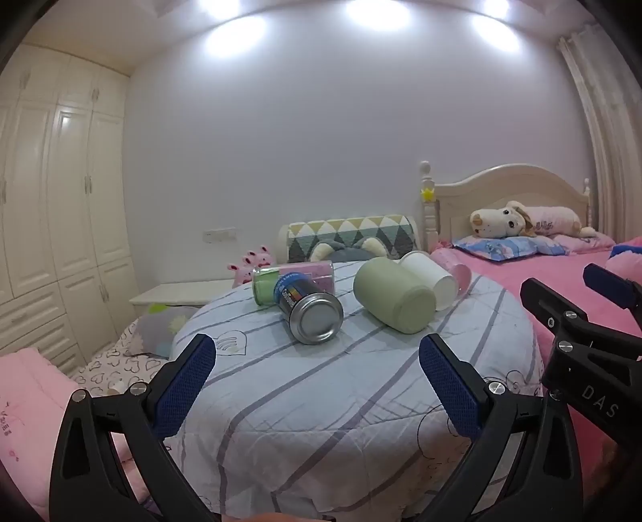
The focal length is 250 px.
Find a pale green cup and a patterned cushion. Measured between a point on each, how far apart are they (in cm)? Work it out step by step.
Pale green cup: at (391, 292), depth ~ 27.3 cm
Patterned cushion: at (395, 233), depth ~ 120.2 cm
Difference in the image plane ~ 37.2 cm
Depth difference = 120.2 - 27.3 = 92.9 cm
Total distance = sqrt(difference in the image plane**2 + depth difference**2) = sqrt(37.2**2 + 92.9**2) = 100.1 cm
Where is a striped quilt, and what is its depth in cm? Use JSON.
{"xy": [342, 430], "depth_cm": 14.9}
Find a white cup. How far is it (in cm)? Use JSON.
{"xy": [415, 262], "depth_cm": 34.5}
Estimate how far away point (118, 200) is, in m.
1.50
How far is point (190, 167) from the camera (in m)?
1.43
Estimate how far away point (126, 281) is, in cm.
158.6
